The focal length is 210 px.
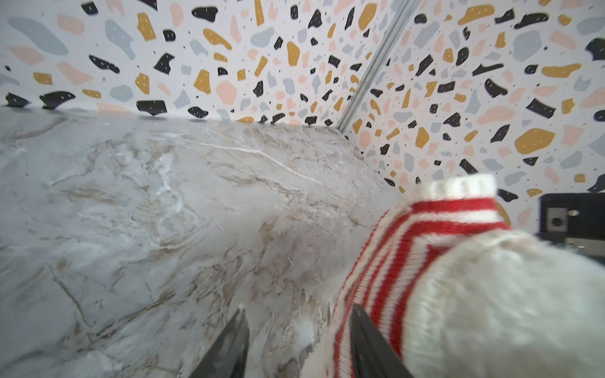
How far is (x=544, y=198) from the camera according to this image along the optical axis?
170mm

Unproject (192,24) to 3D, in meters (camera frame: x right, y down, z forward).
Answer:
(-0.214, -0.331, 0.429)

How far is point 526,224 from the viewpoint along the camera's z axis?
557 mm

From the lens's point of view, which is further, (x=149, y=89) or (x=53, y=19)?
(x=149, y=89)

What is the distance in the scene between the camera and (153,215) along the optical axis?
1.093 ft

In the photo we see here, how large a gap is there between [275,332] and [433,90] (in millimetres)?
762

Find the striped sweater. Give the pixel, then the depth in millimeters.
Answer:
(402, 249), 127 millimeters

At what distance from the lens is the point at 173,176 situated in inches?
15.51

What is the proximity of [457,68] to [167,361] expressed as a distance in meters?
0.89

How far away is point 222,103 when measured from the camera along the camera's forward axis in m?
0.57

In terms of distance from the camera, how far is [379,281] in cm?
12.9

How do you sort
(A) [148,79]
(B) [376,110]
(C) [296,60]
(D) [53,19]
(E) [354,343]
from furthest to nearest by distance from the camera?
(B) [376,110] → (C) [296,60] → (A) [148,79] → (D) [53,19] → (E) [354,343]

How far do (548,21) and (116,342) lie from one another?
97.4 centimetres

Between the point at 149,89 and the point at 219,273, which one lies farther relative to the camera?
the point at 149,89

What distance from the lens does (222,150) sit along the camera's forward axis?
49.5cm

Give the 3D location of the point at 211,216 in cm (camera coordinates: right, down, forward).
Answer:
(-15.3, 2.8, 37.3)

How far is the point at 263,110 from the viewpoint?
65.8 cm

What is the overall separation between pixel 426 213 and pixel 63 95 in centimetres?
61.5
